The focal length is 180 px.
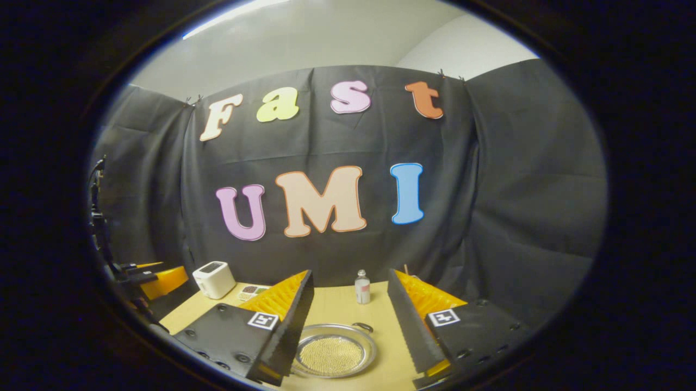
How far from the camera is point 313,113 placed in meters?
0.744

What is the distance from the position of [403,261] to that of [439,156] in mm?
655

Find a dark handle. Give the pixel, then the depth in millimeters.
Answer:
(362, 326), 470 millimeters

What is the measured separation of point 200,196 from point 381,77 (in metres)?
1.258

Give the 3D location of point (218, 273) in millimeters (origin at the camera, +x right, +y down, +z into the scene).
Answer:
(-641, 411, 602)

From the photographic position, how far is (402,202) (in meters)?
0.800

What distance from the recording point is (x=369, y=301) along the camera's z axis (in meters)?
0.629

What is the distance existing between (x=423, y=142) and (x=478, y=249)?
0.729m

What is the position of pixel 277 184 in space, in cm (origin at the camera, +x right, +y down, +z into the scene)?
(-32.4, -7.6, 73.8)

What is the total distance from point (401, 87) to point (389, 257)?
1.069 meters

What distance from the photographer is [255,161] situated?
0.711 meters

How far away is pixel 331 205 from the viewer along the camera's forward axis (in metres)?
0.770

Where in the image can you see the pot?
[333,355]

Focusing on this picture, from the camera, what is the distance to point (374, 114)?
769 mm

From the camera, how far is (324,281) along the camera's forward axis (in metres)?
0.795

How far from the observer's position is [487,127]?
68.2 cm

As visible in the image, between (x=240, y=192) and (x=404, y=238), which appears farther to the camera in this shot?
(x=404, y=238)

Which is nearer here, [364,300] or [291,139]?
[364,300]
